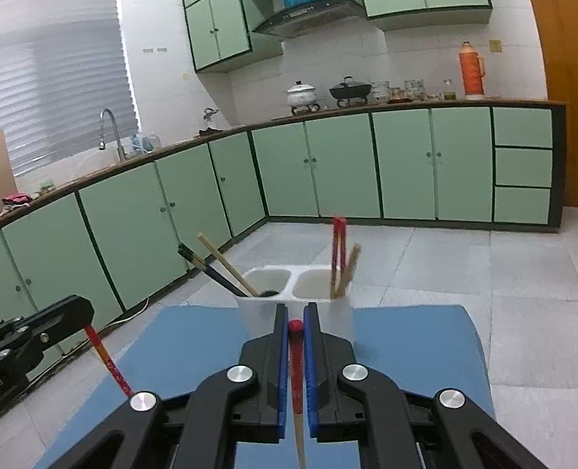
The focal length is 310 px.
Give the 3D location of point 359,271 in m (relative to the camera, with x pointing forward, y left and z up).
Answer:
(1.568, -0.362, -0.192)

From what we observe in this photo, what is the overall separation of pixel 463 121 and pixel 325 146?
907 millimetres

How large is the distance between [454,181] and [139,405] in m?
1.919

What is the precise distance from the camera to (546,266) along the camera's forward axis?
46.36 inches

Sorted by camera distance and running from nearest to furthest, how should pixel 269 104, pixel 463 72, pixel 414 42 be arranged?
1. pixel 463 72
2. pixel 414 42
3. pixel 269 104

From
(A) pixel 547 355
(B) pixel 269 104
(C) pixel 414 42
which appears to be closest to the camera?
(A) pixel 547 355

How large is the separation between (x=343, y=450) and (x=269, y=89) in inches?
110.34

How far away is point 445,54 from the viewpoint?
5.773 feet

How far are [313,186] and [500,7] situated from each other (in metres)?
1.967

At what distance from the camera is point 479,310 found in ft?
3.556

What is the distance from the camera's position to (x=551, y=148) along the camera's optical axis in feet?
4.032

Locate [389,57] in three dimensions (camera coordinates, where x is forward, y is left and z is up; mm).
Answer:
(1983, -744, 1318)

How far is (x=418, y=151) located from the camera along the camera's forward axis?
66.84 inches

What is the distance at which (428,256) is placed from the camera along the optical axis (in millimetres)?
1555

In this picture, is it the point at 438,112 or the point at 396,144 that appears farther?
the point at 396,144

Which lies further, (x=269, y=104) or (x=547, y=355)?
(x=269, y=104)

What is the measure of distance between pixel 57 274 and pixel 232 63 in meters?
2.131

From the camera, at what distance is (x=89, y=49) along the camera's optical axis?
61.59 inches

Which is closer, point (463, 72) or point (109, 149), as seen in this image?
point (463, 72)

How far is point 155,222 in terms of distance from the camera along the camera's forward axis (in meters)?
1.624

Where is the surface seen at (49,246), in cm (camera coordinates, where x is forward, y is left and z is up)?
(112.9, 110.2, -5.7)

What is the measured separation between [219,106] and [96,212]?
1.761 meters

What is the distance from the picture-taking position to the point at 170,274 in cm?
172.5
